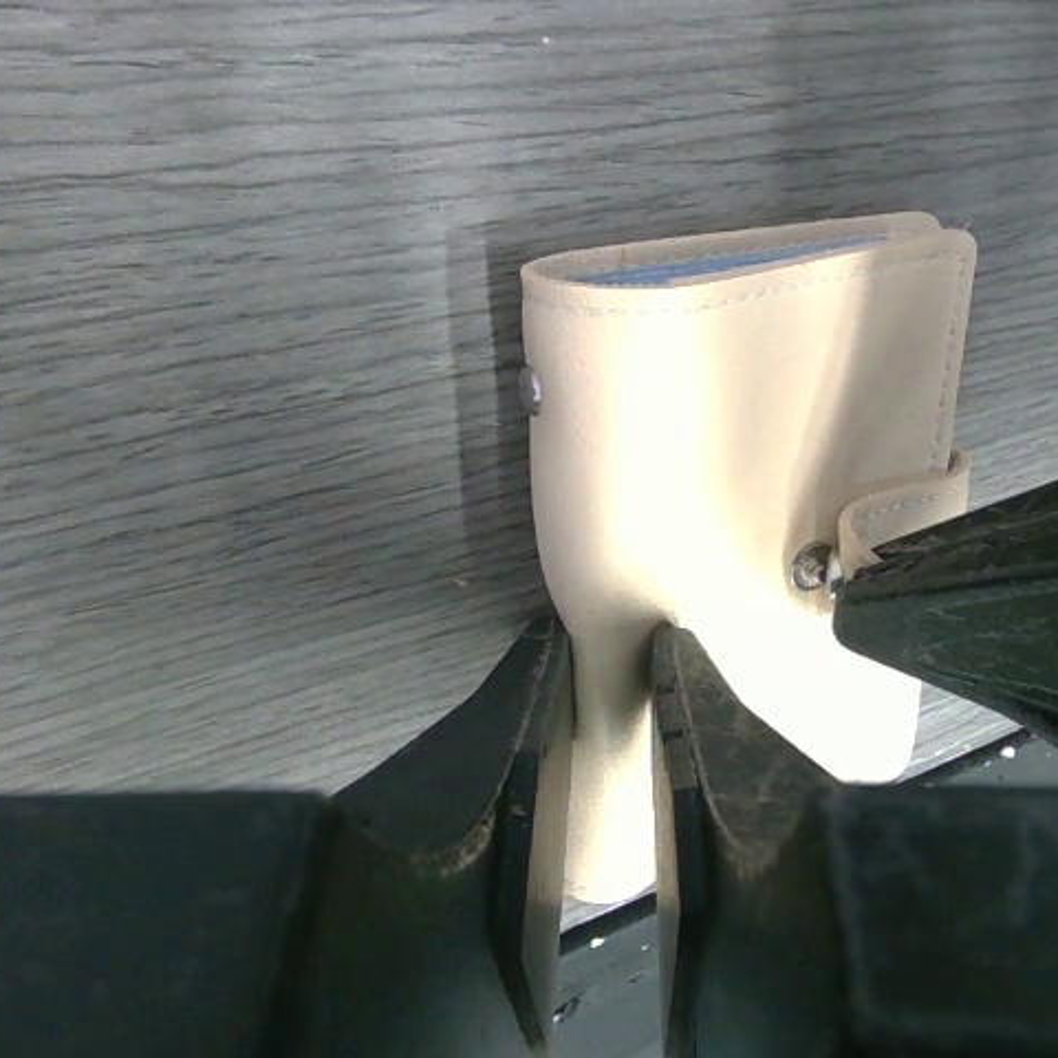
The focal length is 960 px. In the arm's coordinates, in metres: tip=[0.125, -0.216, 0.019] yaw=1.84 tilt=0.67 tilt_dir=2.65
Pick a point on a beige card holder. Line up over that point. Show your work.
Beige card holder: at (741, 353)
Going straight down, the gripper lands at: (600, 649)
Error right in the image ~ 0.013 m
Error up in the image ~ 0.047 m
Image right, in the arm's axes = (cos(yaw), sin(yaw)) = (cos(1.84), sin(1.84)) = (-0.266, 0.964)
Image up, in the arm's axes = (-sin(yaw), cos(yaw)) = (-0.964, -0.266)
Move = error right * image right + error up * image up = 0.013 * (-0.266, 0.964) + 0.047 * (-0.964, -0.266) = (-0.049, 0.000) m
New position = tip + move = (0.125, -0.216) + (-0.049, 0.000) = (0.076, -0.216) m
Distance to move = sqrt((-0.049)**2 + 0.000**2) = 0.049 m
Lined up before moving (within 0.02 m)? 0.049 >= 0.02, so no
